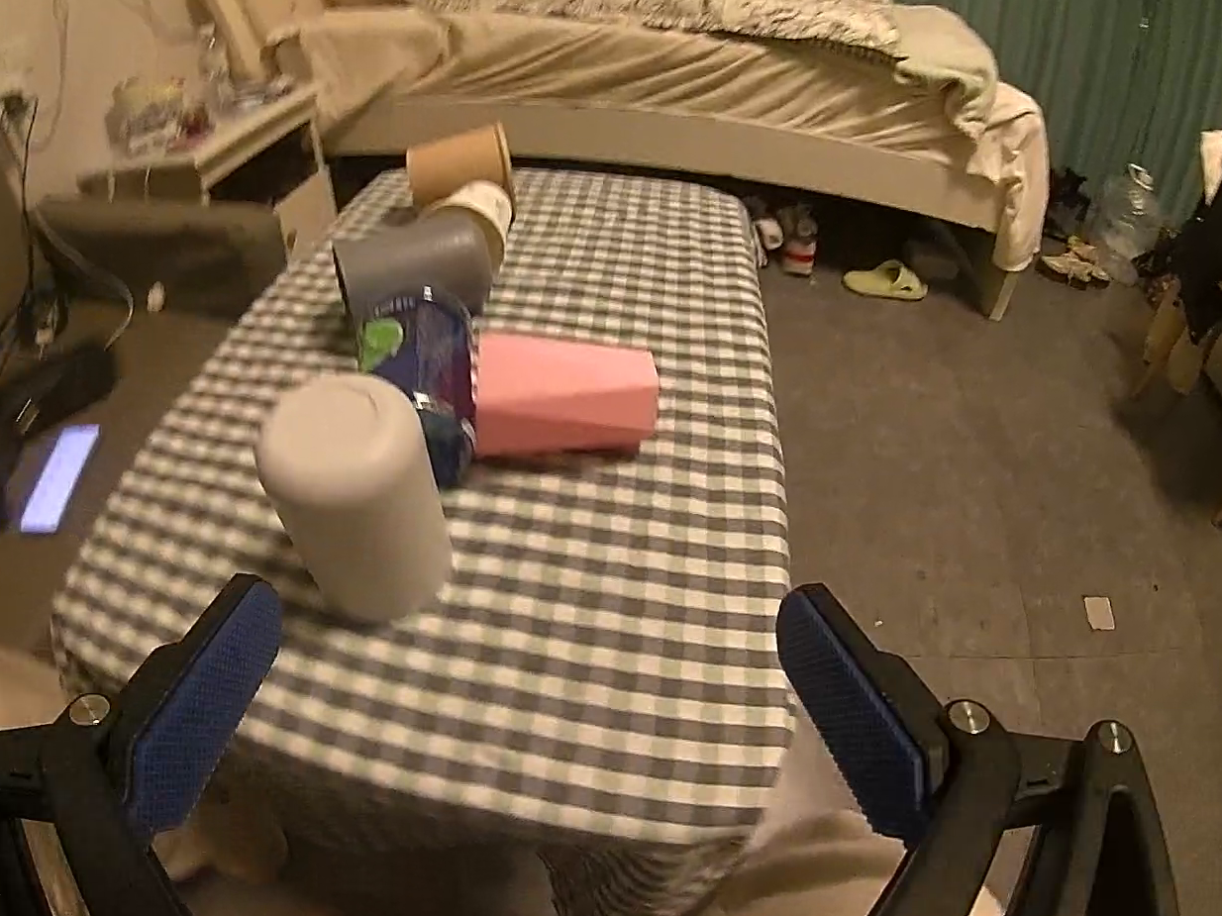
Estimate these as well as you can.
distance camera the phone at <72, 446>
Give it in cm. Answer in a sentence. The phone at <72, 446> appears at a camera distance of 61.5 centimeters.
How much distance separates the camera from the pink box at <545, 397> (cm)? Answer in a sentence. Relative to the camera, the pink box at <545, 397> sits at a depth of 30.6 centimeters.
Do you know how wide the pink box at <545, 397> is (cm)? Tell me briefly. For the pink box at <545, 397>, the width is 5.7 centimeters.
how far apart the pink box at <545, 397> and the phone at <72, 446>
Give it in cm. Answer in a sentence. A string stretched from the pink box at <545, 397> to the phone at <72, 446> would measure 66.7 centimeters.
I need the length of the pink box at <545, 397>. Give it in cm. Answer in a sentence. Judging from the image, the pink box at <545, 397> is about 9.5 centimeters long.
